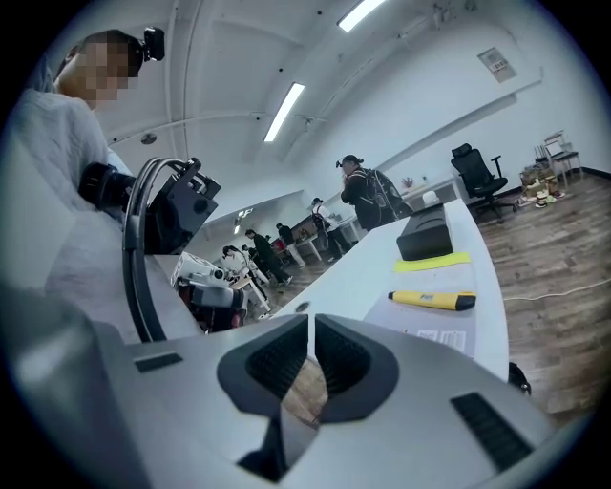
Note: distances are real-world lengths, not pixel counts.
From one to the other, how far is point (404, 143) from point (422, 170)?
1.844ft

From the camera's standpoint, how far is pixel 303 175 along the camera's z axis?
13.096 ft

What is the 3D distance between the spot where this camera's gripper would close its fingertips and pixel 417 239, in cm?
37.9

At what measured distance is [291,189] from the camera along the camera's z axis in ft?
12.589

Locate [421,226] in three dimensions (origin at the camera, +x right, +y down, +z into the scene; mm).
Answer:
(326, -46, 359)

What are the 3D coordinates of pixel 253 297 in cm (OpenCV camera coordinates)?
(-131.2, 126.9, 306.2)

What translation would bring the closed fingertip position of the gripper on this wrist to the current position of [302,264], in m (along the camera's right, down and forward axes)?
(-0.246, 0.613, 4.281)

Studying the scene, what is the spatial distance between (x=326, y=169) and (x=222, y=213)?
103.65 inches

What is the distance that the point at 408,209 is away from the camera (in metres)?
1.422

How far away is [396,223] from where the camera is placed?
82.3 centimetres

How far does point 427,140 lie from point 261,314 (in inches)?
163.53

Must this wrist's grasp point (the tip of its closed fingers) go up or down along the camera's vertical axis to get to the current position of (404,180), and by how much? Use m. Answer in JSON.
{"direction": "up", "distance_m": 1.106}

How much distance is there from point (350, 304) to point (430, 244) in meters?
0.260

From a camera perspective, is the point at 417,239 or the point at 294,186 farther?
the point at 294,186

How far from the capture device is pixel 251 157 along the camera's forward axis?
3.152 metres

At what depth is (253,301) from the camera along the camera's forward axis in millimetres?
3151

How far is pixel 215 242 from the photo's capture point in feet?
14.393

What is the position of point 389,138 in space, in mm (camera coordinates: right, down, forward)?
(1424, -1878, 2072)

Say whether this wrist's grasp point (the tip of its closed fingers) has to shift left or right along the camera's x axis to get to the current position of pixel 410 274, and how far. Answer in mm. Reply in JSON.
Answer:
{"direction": "right", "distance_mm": 248}

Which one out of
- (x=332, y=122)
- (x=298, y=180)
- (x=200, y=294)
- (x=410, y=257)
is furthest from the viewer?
(x=298, y=180)

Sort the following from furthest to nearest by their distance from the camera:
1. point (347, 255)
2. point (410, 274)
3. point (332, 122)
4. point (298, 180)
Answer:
point (298, 180) > point (332, 122) > point (347, 255) > point (410, 274)

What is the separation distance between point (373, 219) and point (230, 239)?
15.620 ft

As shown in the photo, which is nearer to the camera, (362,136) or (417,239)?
(417,239)

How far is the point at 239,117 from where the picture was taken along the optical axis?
1939 mm

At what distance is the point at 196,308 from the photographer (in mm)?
173

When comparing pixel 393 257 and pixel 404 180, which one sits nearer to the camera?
pixel 393 257

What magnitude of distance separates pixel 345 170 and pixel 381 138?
1.560 meters
